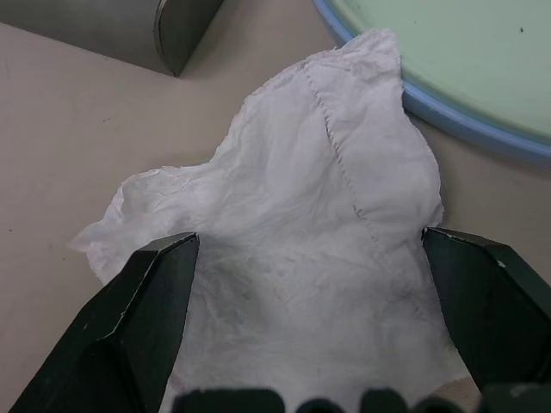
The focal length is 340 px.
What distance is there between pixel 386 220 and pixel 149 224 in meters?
0.069

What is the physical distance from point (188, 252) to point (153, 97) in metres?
0.060

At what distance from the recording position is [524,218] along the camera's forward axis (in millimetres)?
105

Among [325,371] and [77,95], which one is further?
[77,95]

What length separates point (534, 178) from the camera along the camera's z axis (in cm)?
10.6

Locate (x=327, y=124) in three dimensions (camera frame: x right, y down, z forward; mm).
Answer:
(16, -23, 96)

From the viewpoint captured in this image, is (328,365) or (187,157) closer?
(328,365)

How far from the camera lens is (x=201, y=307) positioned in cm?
9.7

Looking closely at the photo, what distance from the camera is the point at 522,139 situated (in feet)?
0.313

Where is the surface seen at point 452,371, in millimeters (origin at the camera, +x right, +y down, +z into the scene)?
(49, 44, 90)

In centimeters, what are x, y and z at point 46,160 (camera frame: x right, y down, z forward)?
(-7.7, -1.6, 11.5)

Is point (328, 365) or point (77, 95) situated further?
point (77, 95)

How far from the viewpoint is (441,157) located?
0.369ft

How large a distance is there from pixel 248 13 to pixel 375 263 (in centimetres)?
10.0

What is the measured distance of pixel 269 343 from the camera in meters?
0.095

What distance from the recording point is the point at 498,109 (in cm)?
10.0

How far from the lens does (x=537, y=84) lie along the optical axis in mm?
102

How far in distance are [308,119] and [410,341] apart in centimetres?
6.8

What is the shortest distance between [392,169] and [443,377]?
0.191 ft

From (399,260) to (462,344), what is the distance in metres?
0.025

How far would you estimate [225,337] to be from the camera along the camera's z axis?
0.315 feet
